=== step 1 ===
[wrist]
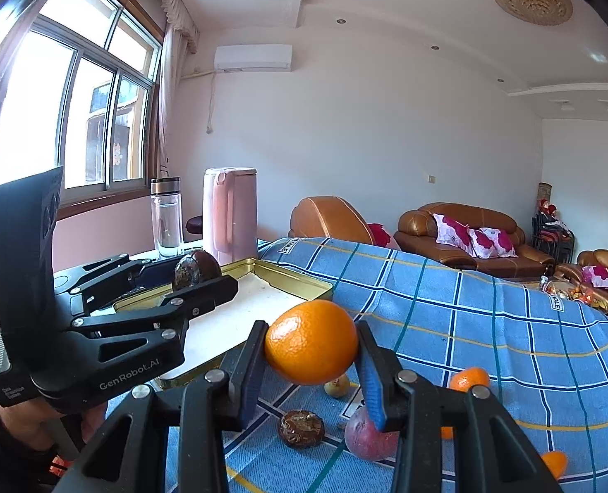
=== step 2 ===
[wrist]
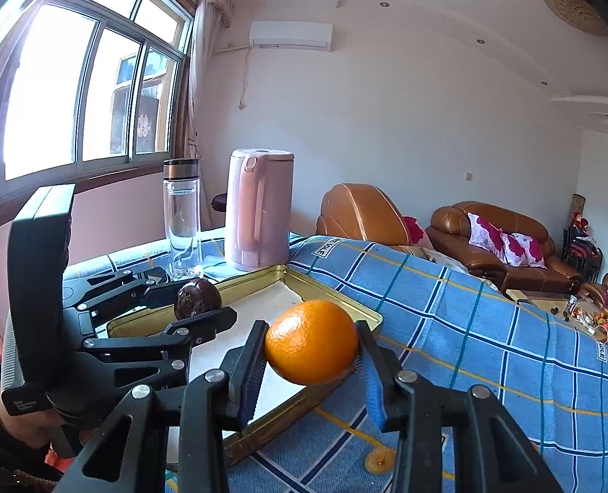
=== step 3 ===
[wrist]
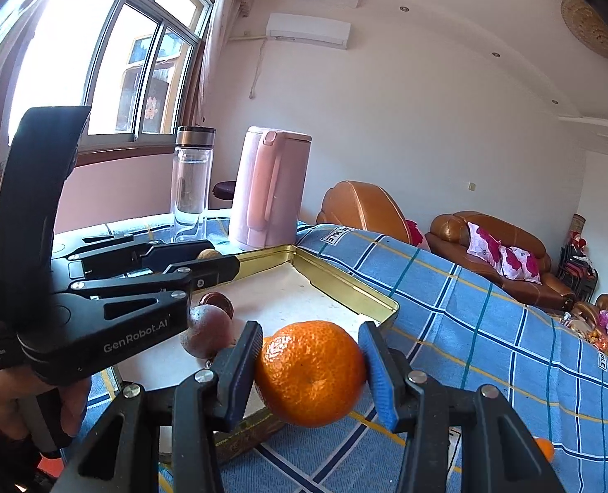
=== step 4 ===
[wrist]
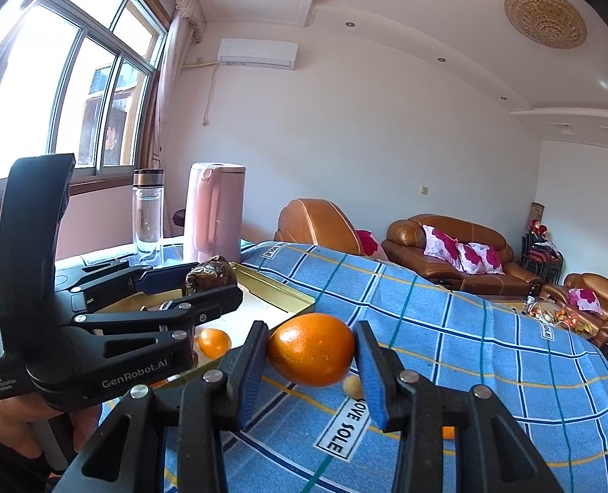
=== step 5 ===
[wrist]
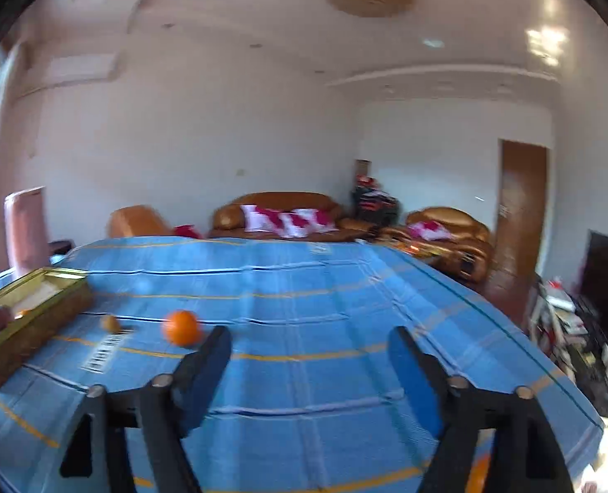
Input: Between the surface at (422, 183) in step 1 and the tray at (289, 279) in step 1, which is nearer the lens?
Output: tray at (289, 279) in step 1
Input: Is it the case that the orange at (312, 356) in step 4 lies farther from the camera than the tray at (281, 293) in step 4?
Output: no
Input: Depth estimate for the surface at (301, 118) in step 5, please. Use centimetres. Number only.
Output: 348.1
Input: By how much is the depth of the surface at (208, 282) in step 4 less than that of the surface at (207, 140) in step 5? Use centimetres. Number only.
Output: 243.6
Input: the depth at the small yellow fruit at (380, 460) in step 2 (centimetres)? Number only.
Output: 14.4
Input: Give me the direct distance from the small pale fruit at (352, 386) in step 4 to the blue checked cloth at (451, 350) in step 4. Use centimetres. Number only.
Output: 20.2
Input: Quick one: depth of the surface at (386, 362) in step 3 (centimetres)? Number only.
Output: 8.2
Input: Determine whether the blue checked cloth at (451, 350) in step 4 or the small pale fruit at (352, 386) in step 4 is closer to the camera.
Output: small pale fruit
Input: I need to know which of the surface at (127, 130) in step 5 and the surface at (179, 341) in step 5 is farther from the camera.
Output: surface at (127, 130) in step 5
